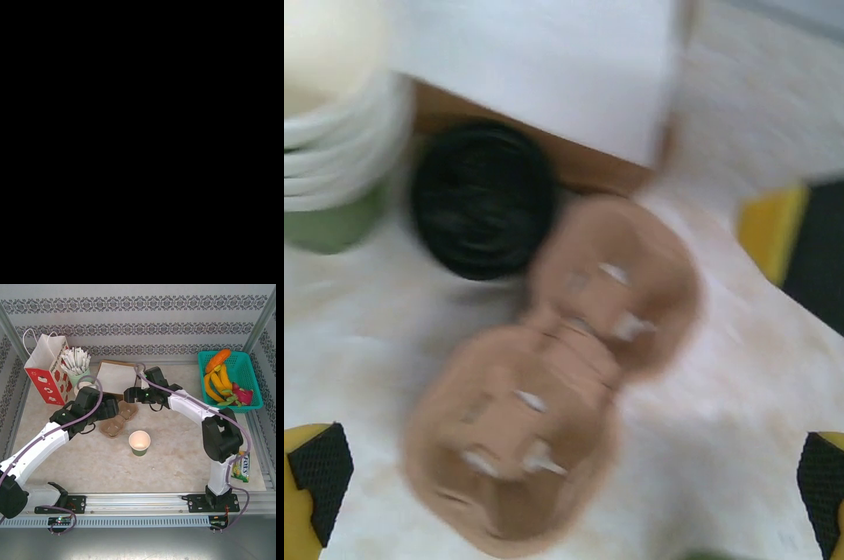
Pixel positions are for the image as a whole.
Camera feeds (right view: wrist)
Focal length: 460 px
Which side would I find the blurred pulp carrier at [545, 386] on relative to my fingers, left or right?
I'd say left.
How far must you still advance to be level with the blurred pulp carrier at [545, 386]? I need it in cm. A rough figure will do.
About 15 centimetres.
